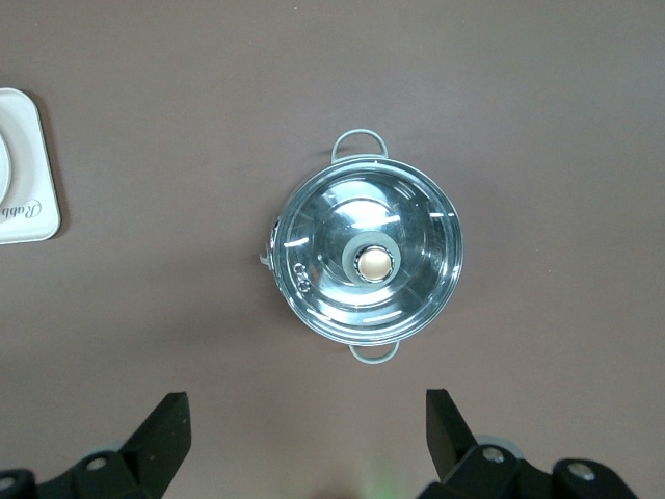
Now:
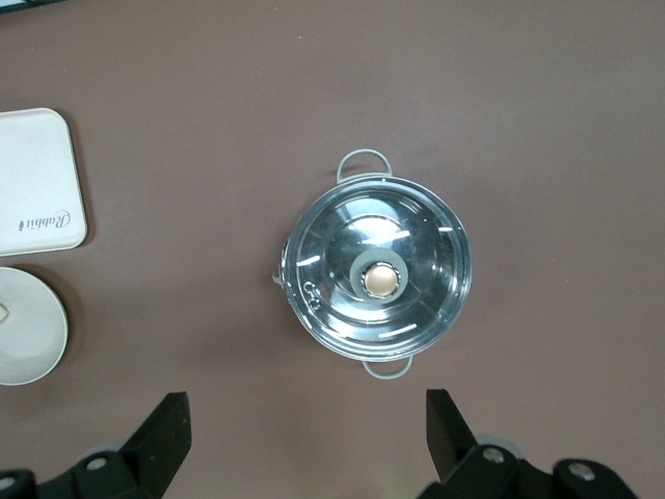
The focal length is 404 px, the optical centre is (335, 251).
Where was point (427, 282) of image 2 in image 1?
[415, 267]
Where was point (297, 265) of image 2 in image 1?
[286, 246]
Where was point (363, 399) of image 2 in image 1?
[346, 383]
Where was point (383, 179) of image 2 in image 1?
[378, 161]
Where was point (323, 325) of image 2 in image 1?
[311, 309]
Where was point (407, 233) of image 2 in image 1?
[398, 218]
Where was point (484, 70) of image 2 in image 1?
[481, 55]
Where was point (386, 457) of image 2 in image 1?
[367, 441]
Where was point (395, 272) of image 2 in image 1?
[389, 256]
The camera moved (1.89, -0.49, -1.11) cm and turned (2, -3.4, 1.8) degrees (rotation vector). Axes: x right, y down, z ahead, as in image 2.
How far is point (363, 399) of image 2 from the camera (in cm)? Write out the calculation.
Same point in image 1: (346, 383)
Lens distortion: small
Corrected for the turn = (346, 383) rotated by (-2, 3.4, -1.8) degrees = (375, 399)
Parallax in x = 375 - 363 = 12 px
Pixels from centre = 375 - 335 = 40 px
Depth = (focal length * move right - pixels from centre * move ahead) / parallax = (404 * 1.89 - 40 * (-1.11)) / 12 = (763.56 - (-44.4)) / 12 = 807.96 / 12 = 67.3 cm
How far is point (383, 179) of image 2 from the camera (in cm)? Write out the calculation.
Same point in image 1: (378, 161)
Lens distortion: small
Corrected for the turn = (378, 161) rotated by (-2, 3.4, -1.8) degrees = (399, 173)
Parallax in x = 399 - 383 = 16 px
Pixels from centre = 399 - 335 = 64 px
Depth = (focal length * move right - pixels from centre * move ahead) / parallax = (404 * 1.89 - 64 * (-1.11)) / 16 = (763.56 - (-71.04)) / 16 = 834.6 / 16 = 52.2 cm
